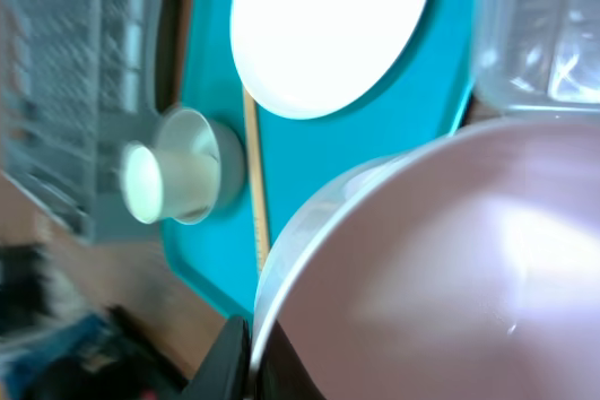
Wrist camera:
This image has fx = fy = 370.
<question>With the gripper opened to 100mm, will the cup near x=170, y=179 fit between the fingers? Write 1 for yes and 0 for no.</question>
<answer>1</answer>
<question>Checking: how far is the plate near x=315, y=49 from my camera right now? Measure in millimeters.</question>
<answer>308mm</answer>
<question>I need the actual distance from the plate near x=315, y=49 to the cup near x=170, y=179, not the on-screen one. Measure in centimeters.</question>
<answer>17.1cm</answer>
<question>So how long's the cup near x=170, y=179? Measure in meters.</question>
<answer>0.102m</answer>
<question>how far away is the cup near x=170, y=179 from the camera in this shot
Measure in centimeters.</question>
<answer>33.9cm</answer>
